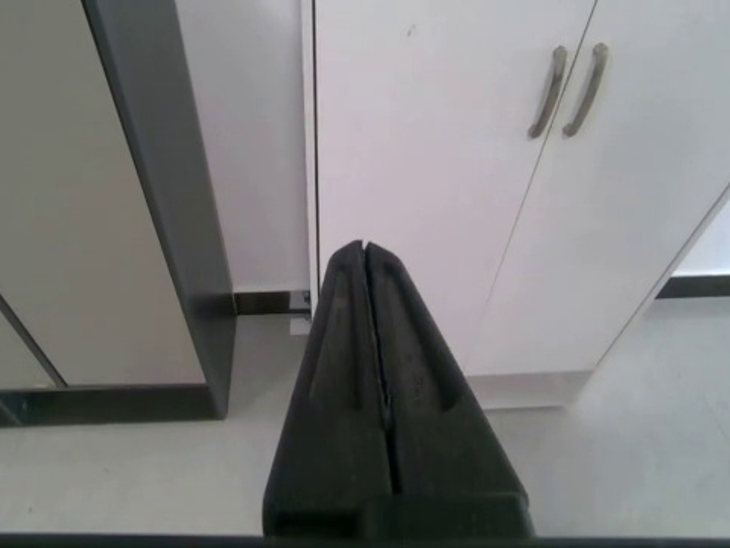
Who is nearer to the camera, the spot at pixel x=641, y=81 or the spot at pixel x=168, y=484?
Options: the spot at pixel x=641, y=81 | the spot at pixel x=168, y=484
Answer:
the spot at pixel x=641, y=81
Who is nearer to the camera, the spot at pixel x=703, y=270 or the spot at pixel x=25, y=189?
Options: the spot at pixel x=25, y=189 | the spot at pixel x=703, y=270
Answer:
the spot at pixel x=25, y=189
Who is nearer to the camera, the spot at pixel x=686, y=309 or the spot at pixel x=531, y=244?
Options: the spot at pixel x=531, y=244 | the spot at pixel x=686, y=309
Answer:
the spot at pixel x=531, y=244
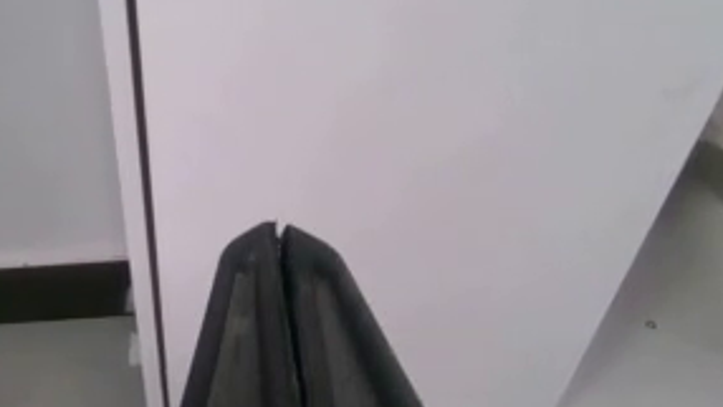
Who is nearer to the camera, the spot at pixel x=92, y=132 or the spot at pixel x=645, y=59?
Options: the spot at pixel x=92, y=132 | the spot at pixel x=645, y=59
Answer:
the spot at pixel x=645, y=59
